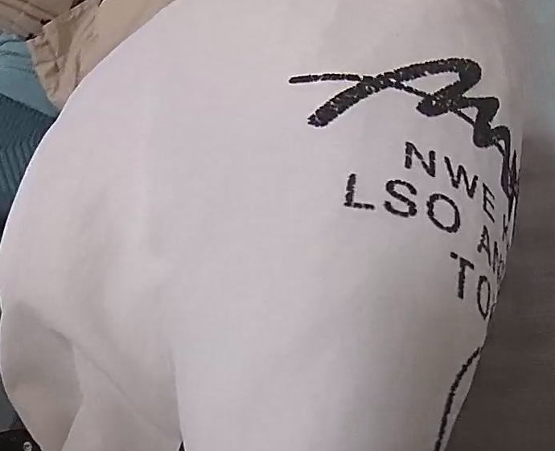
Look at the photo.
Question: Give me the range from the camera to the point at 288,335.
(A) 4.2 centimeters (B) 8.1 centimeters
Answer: B

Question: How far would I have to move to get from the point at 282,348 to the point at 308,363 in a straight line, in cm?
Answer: 0.5 centimeters

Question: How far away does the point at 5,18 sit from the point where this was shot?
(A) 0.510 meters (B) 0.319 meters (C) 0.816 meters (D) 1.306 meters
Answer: C

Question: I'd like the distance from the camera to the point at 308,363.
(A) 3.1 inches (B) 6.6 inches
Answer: A

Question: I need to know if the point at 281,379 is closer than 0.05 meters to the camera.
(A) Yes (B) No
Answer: B

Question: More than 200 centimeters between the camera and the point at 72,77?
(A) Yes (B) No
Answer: B

